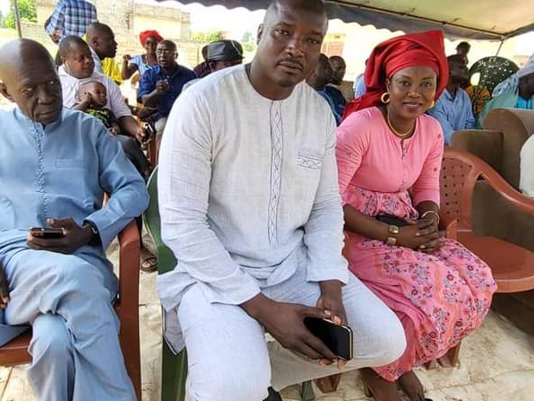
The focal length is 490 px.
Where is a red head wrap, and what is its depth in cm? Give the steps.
Location: (400, 61)
Opposite edges: (344, 111), (443, 39)
Span in pixels = √((443 − 344)² + (111 − 39)²) = 122 px
Physical span ≈ 39.1 cm
Depth = focal length × physical span / span in pixels = 490 × 39.1 / 122 = 157.0 cm
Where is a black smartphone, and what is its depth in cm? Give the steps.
Location: (331, 335)
Opposite edges: (305, 318), (352, 352)
Span in pixels = √((352 − 305)² + (352 − 318)²) = 58 px
Physical span ≈ 13.6 cm
Depth = focal length × physical span / span in pixels = 490 × 13.6 / 58 = 114.9 cm
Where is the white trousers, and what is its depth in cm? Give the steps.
Location: (256, 366)
Opposite edges: (188, 366), (398, 319)
Span in pixels = √((398 − 188)² + (366 − 319)²) = 215 px
Physical span ≈ 50.6 cm
Depth = focal length × physical span / span in pixels = 490 × 50.6 / 215 = 115.3 cm
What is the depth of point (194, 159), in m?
1.192
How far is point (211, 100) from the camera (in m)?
1.226
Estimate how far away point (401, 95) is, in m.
1.535
